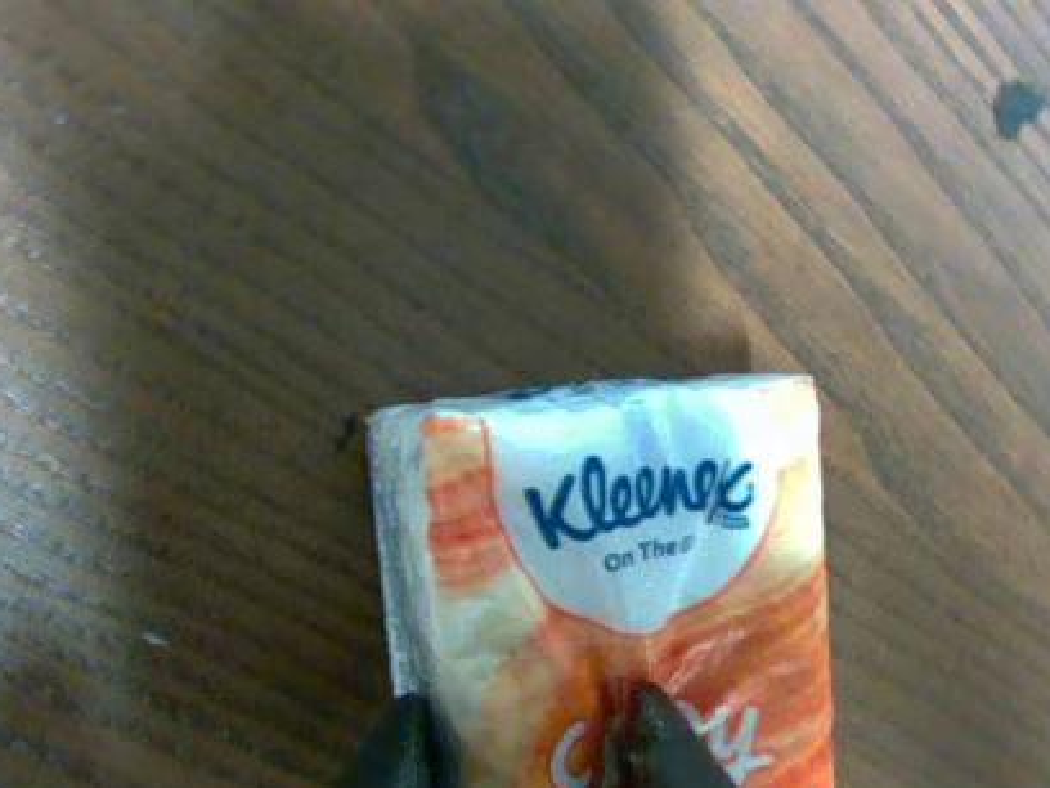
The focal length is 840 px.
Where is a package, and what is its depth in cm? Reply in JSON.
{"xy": [600, 506], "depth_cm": 8.8}
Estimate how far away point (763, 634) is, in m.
0.100
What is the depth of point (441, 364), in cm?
10.7
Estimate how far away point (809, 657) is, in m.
0.104
